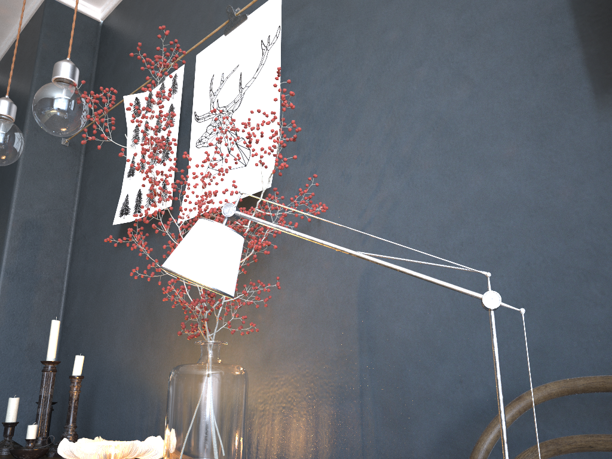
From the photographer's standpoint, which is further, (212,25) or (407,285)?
(212,25)

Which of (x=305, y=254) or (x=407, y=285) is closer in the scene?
(x=407, y=285)

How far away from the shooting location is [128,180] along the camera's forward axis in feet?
6.86

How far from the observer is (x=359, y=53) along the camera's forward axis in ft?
4.70

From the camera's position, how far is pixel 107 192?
247 cm

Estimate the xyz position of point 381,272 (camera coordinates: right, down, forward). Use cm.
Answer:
(17, 8, 123)

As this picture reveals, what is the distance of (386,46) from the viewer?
53.7 inches

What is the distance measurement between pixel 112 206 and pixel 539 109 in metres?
1.91

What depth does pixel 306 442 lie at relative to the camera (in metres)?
1.28

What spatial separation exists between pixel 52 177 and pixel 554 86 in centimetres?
240

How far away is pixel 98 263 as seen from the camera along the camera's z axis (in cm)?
238

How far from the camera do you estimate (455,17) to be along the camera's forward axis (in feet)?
4.02

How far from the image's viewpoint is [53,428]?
2.36m

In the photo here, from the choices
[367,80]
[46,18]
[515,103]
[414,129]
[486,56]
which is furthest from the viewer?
[46,18]

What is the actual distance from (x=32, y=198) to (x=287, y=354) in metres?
1.80

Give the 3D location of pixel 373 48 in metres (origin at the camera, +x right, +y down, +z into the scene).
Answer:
(0.18, -0.50, 1.40)

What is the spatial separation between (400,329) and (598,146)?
526mm

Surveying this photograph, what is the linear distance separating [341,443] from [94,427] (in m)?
1.30

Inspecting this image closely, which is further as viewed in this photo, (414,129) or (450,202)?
(414,129)

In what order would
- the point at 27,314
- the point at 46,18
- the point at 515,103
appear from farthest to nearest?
the point at 46,18, the point at 27,314, the point at 515,103

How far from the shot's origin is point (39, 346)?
2453 mm

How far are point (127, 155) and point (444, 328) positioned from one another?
1.56 meters

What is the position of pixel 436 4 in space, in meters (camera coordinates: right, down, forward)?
(0.31, -0.56, 1.27)
